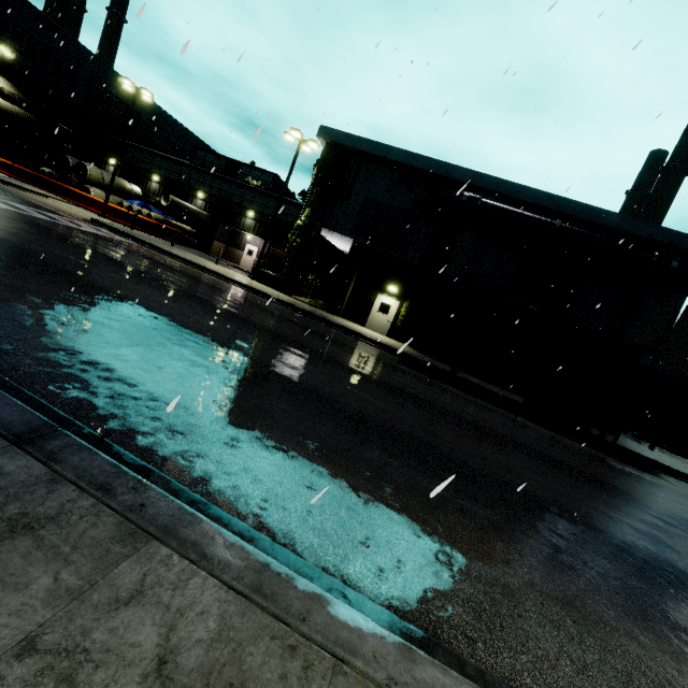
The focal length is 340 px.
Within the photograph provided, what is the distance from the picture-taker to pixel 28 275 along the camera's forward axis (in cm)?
685

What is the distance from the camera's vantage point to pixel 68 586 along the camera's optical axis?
5.51 feet

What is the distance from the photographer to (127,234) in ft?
68.9

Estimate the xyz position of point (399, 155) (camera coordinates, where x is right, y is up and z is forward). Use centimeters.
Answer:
(327, 1113, 2030)

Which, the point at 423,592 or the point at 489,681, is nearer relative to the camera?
the point at 489,681

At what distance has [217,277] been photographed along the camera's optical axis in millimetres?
19141

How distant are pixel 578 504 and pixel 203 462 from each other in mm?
6868

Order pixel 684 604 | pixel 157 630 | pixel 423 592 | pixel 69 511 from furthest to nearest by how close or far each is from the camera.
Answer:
pixel 684 604 > pixel 423 592 > pixel 69 511 > pixel 157 630

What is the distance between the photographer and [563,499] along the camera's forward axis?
6473 millimetres

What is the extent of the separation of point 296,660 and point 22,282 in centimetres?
782

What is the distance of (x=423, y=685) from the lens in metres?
1.86

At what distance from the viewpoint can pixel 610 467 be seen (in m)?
11.1

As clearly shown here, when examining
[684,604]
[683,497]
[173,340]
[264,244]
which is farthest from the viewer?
[264,244]

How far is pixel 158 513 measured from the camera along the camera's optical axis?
226 cm

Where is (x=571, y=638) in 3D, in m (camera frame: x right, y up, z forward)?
(2.02, -2.62, 3.06)

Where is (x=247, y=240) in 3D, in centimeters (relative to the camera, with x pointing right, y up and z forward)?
(-1018, 1098, 3641)

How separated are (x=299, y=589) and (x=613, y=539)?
6.00 meters

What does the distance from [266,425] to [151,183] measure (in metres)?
41.7

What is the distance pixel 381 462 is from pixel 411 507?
3.03ft

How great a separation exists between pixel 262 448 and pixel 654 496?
11523 millimetres

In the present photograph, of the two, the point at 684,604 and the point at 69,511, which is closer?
the point at 69,511

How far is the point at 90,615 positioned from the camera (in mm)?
1601

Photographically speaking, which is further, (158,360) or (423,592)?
(158,360)
